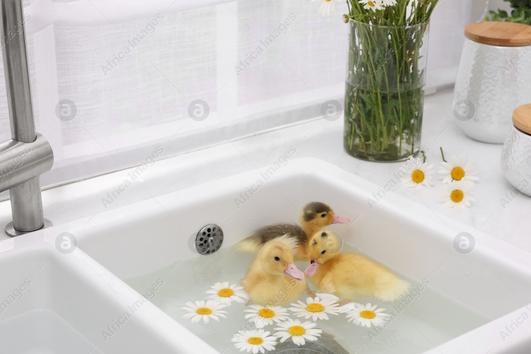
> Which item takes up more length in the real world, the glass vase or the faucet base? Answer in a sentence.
It's the glass vase.
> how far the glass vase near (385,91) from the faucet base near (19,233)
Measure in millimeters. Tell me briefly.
Somewhere around 514 mm.
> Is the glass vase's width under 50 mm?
No.
